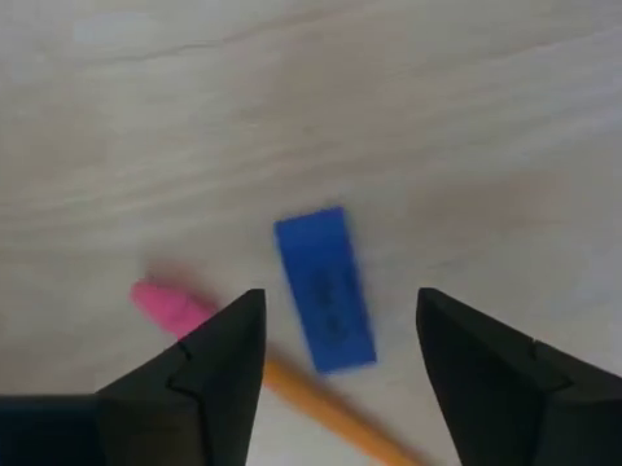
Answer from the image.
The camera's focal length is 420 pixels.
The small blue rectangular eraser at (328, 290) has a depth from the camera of 12.4 cm.
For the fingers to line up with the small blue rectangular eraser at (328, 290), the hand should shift 0.3 cm left.
